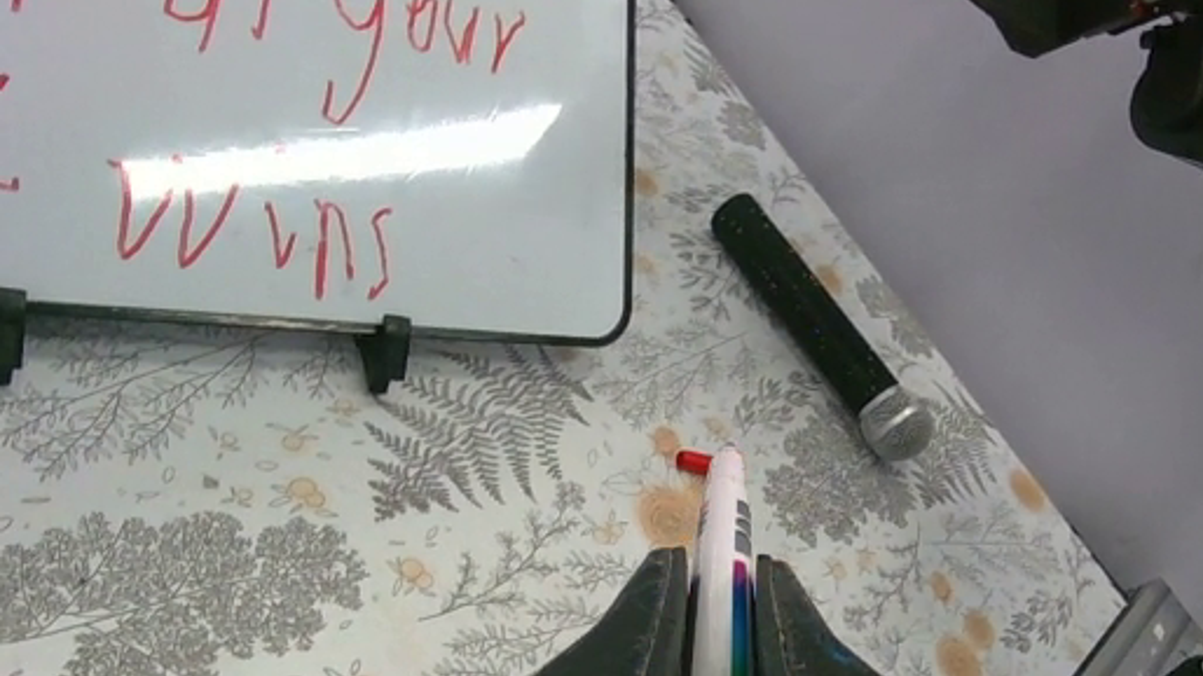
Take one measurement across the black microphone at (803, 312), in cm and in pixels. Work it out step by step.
True span ≈ 23.1 cm
Opposite edges: (718, 207), (917, 452)
Span in pixels = sqrt((917 - 718)^2 + (452 - 207)^2) = 316 px
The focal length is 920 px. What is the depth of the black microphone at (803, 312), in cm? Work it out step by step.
Depth = focal length * true span / span in pixels = 920 * 23.1 / 316 = 67.3 cm
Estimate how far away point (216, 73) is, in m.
0.392
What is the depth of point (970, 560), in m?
0.665
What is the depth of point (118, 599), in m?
0.345
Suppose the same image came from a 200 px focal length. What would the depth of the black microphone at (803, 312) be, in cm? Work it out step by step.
Depth = focal length * true span / span in pixels = 200 * 23.1 / 316 = 14.6 cm
